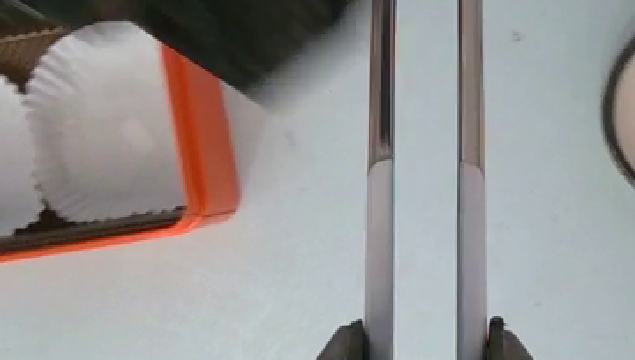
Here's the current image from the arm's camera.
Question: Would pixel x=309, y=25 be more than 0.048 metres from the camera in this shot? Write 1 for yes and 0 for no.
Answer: 1

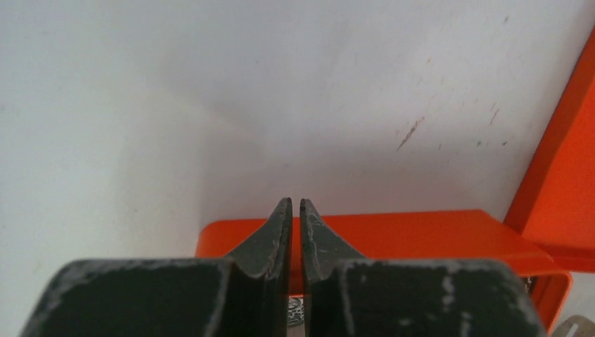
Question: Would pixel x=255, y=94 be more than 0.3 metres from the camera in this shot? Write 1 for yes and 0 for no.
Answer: 0

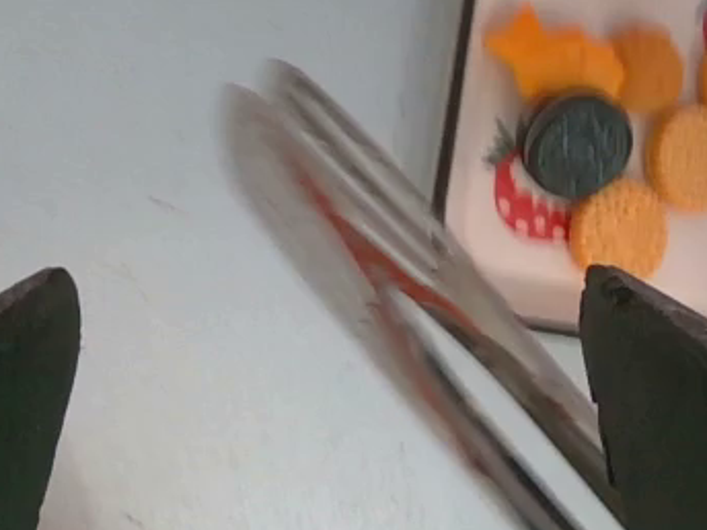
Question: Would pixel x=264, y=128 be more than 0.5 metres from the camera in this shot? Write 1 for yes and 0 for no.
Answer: 0

